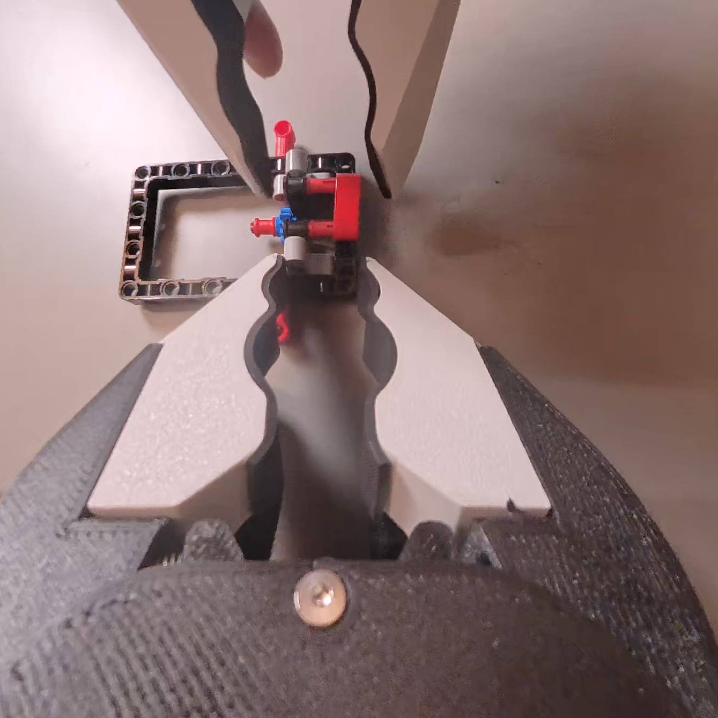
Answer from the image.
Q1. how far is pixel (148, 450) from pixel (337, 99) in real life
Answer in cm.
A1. 16.2 cm

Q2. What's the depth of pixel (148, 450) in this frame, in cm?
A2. 7.2 cm

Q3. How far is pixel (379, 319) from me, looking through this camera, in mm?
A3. 103 mm

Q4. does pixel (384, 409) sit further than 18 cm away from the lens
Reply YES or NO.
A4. NO

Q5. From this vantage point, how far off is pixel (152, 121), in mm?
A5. 175 mm

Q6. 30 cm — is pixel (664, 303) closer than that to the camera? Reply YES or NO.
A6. YES

